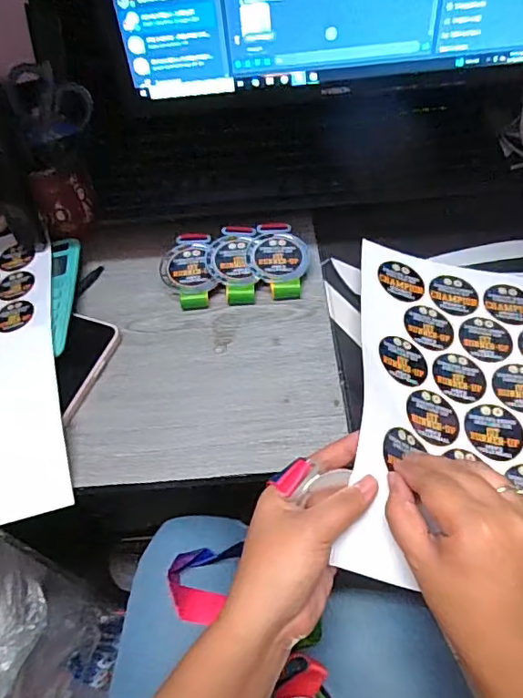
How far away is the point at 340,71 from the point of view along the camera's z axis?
524mm

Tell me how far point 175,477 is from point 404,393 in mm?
187

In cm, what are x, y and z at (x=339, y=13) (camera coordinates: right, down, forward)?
(7.3, -31.3, 48.4)

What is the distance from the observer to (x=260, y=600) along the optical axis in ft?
0.976

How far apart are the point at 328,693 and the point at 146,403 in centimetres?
27.5

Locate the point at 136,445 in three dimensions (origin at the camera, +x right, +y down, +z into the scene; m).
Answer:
(-0.100, 0.077, 0.415)

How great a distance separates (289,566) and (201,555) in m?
0.164

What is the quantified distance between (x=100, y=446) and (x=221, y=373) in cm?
11.7

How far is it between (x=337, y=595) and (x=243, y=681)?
0.513 feet

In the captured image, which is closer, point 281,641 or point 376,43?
point 281,641

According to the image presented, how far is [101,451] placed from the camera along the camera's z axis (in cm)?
40.9

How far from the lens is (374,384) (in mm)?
382

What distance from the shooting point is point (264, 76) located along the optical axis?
0.522 meters

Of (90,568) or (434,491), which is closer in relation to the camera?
(434,491)

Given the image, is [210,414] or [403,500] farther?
[210,414]

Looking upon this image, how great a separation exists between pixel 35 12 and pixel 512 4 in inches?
17.07

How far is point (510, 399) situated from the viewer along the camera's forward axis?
1.366ft

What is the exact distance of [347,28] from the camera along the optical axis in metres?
0.493

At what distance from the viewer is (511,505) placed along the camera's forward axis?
28.9cm

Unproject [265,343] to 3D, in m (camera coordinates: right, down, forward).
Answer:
(0.004, -0.005, 0.469)

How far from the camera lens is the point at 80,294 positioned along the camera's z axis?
1.666ft

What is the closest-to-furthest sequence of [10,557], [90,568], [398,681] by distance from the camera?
1. [398,681]
2. [10,557]
3. [90,568]

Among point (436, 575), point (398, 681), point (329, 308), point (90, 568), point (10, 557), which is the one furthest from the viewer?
point (90, 568)
